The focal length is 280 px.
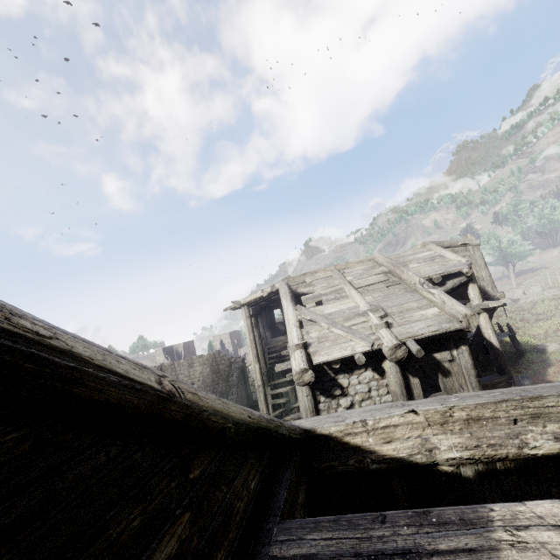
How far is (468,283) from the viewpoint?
10.9 m

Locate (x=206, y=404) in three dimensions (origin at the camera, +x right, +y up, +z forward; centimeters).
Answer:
(-52, -90, 201)

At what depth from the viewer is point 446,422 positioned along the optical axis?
3914mm

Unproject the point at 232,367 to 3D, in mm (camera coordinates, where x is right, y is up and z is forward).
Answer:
(-5477, -9999, 32156)

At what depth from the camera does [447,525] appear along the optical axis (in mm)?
2049

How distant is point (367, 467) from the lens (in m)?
4.02

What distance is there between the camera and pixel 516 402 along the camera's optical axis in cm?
376

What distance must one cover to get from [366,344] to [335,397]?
71.2 inches

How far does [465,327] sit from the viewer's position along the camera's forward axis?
764 centimetres

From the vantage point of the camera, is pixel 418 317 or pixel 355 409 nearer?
pixel 355 409

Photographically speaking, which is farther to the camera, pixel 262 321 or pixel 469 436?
pixel 262 321

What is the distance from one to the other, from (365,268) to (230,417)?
37.2 feet

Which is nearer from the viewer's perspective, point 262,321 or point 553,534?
point 553,534

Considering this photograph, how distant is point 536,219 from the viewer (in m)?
79.2

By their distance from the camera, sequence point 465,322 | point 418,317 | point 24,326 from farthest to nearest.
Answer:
1. point 418,317
2. point 465,322
3. point 24,326

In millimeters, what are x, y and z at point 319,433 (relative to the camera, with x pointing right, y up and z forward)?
(605, -2335, 4258)

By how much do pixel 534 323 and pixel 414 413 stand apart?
30874 mm

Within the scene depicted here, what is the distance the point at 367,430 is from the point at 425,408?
34.6 inches

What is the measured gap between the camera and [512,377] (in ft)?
33.6

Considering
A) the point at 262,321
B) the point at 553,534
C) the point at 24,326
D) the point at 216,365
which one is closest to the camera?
the point at 24,326

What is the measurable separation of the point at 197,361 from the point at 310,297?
83.9 feet

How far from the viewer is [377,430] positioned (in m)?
4.07

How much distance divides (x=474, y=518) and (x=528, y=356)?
23.9 metres
